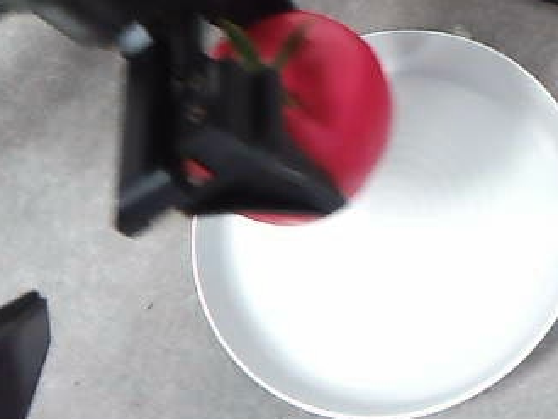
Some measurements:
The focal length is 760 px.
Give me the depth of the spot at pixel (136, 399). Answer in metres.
~0.387 m.

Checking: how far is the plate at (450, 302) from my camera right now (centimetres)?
~33.4 cm.

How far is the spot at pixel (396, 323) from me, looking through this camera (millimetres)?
~342 mm.

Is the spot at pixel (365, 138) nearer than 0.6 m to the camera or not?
Yep.

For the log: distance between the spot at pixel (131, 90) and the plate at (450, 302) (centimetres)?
~17.5 cm.

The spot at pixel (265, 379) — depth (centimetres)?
~34.7 cm.

